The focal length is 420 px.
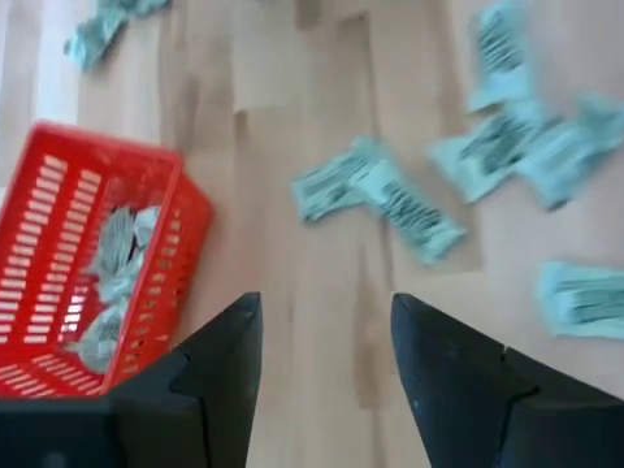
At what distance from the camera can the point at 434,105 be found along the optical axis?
0.734ft

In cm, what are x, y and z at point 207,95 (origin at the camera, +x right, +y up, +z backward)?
(-6.8, 9.0, -27.0)

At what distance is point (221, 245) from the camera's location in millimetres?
247

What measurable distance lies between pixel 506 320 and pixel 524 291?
0.015 m

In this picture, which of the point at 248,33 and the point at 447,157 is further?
the point at 248,33

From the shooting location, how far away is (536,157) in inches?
7.72

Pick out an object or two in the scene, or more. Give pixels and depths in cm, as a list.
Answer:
- red latticed basket (65, 280): 26.8 cm

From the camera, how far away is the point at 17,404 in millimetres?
34

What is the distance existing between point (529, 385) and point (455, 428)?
0.019 meters

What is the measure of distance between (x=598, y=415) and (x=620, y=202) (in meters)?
0.182

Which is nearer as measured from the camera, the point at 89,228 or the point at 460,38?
the point at 460,38

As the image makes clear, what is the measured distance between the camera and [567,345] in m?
0.187

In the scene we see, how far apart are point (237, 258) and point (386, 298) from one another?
88 mm

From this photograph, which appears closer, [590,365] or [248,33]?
[590,365]

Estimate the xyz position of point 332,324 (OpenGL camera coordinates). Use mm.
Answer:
(10, -47, -219)

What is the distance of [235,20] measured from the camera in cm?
27.3

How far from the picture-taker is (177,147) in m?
0.270

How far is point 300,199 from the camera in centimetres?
23.1
